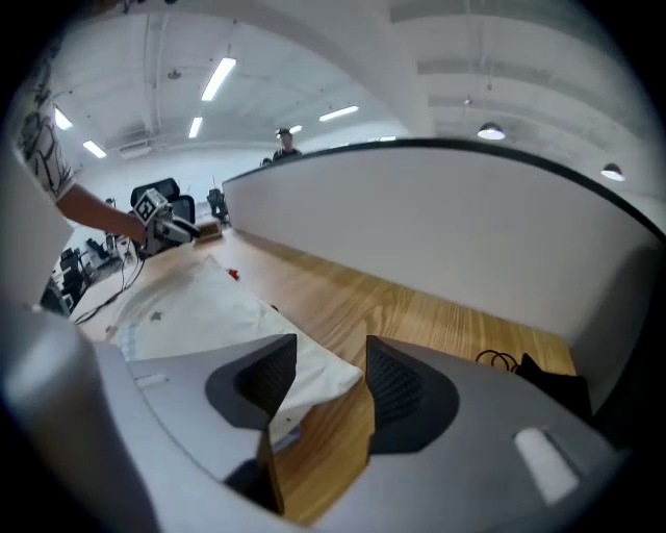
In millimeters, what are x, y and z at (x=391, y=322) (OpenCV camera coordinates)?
(88, 93, 220)

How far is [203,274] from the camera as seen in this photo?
1.119ft

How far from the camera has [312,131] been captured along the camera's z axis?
15.155 feet

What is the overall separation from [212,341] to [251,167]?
6428mm

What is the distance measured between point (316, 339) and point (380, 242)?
0.202m

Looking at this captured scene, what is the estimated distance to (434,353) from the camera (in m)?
0.064

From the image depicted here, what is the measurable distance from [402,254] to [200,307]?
388 millimetres

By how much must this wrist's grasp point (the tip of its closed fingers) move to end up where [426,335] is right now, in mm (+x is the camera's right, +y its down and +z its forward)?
(138, 54, 85)

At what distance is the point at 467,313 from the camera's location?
0.696 ft

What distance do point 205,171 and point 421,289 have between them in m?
6.346

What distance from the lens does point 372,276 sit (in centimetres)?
33.0

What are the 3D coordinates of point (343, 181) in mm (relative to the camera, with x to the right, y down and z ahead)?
(21, -152, 287)

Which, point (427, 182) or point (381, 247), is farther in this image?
point (381, 247)

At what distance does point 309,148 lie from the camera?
500.5 cm

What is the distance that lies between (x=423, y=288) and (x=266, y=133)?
7.077 metres

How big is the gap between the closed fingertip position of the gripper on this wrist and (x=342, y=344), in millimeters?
105

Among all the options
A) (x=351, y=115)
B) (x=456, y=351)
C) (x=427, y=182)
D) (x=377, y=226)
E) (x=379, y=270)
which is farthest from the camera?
(x=351, y=115)

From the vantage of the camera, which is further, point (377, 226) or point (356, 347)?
point (377, 226)

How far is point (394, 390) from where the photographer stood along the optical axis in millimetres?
62

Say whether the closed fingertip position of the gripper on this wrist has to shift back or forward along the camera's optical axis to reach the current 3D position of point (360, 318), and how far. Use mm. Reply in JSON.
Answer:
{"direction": "forward", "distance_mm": 126}

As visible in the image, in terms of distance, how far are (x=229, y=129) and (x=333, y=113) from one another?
344.7 centimetres

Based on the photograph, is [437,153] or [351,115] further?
[351,115]

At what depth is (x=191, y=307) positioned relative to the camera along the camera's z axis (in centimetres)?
23.5

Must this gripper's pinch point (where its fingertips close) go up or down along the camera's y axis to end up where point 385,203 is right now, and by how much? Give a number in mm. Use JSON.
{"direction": "up", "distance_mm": 151}

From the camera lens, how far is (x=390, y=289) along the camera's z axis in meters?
0.288

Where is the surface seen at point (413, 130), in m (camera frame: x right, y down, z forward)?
(1.874, -3.020, 2.819)

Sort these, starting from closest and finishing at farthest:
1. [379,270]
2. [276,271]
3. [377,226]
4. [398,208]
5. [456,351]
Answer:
[456,351] < [398,208] < [377,226] < [379,270] < [276,271]
